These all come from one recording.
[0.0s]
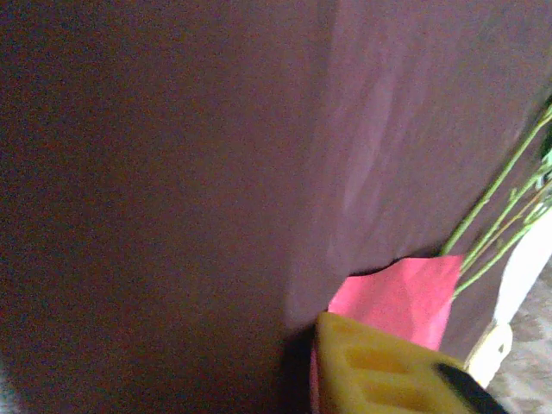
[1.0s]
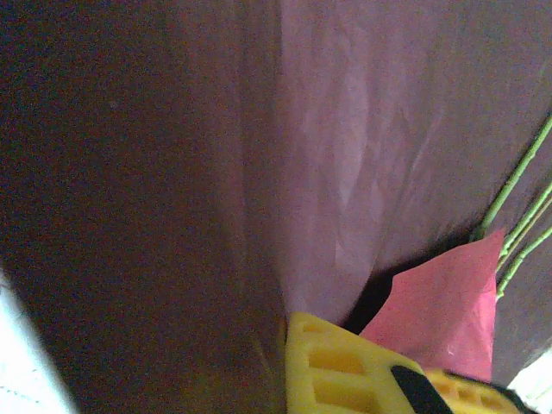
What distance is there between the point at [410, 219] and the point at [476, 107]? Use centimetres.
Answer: 8.1 centimetres
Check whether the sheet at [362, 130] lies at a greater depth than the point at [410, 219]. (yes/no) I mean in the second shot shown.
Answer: No
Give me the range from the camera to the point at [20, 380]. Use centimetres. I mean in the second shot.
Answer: 10.8 centimetres
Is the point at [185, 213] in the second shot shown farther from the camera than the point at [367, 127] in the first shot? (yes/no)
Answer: No
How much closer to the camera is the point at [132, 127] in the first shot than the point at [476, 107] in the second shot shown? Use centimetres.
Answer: 12.0 centimetres
